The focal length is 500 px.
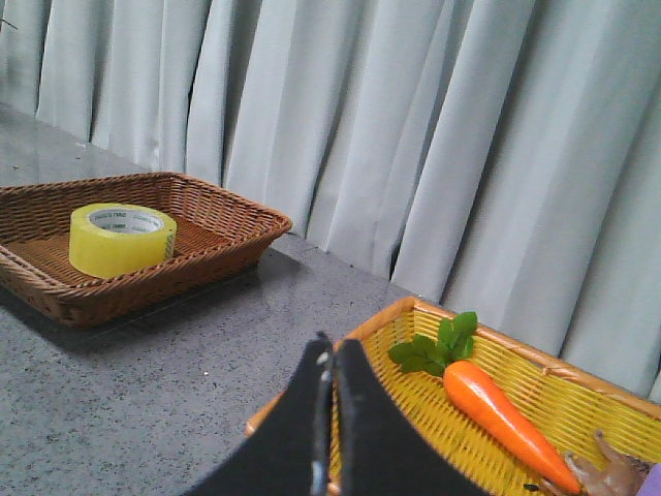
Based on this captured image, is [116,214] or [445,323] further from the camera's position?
[116,214]

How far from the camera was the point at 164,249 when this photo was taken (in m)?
0.56

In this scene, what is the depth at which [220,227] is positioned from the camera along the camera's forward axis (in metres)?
0.72

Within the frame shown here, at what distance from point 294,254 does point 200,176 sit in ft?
0.85

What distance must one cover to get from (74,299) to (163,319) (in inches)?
4.24

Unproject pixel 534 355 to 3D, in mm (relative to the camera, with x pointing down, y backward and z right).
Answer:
(115, -491, 193)

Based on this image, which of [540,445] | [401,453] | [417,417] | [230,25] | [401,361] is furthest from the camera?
[230,25]

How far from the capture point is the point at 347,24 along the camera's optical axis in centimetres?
71.2

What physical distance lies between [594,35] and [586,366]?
15.47 inches

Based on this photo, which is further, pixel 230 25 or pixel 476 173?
pixel 230 25

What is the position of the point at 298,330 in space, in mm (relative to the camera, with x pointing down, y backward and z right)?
(103, -562, -40)

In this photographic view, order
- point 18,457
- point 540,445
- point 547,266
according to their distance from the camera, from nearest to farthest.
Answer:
point 18,457 → point 540,445 → point 547,266

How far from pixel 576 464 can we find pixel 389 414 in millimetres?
411

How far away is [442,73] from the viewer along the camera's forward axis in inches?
25.62

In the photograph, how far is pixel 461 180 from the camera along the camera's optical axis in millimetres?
655

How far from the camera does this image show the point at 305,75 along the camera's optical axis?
744mm

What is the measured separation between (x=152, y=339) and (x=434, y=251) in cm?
38.3

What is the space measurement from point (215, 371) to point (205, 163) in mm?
496

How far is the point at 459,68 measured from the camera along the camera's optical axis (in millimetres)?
619

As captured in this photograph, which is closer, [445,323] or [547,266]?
[445,323]

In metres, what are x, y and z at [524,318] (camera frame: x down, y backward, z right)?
(0.105, -0.657, 0.245)

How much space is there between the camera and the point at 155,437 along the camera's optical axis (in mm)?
380

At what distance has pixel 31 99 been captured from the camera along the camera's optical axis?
43.26 inches
